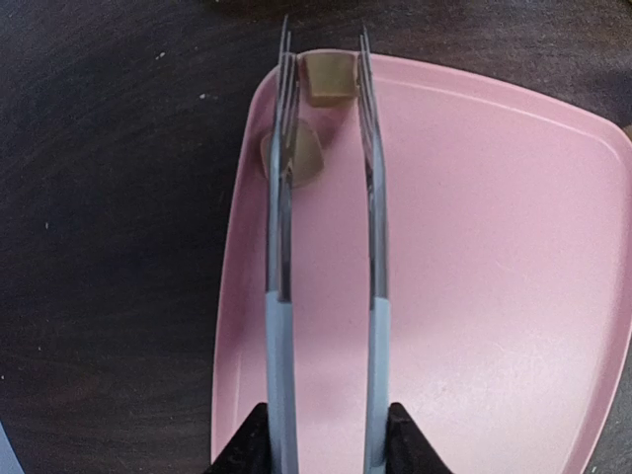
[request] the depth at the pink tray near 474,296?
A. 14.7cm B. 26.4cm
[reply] A
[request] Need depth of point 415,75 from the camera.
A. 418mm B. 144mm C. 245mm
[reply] B
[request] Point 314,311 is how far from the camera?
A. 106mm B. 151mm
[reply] B
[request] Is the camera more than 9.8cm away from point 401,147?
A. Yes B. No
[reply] A
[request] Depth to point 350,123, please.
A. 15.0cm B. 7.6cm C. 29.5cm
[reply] A
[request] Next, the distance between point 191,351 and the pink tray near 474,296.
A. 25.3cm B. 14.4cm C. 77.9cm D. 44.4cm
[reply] B
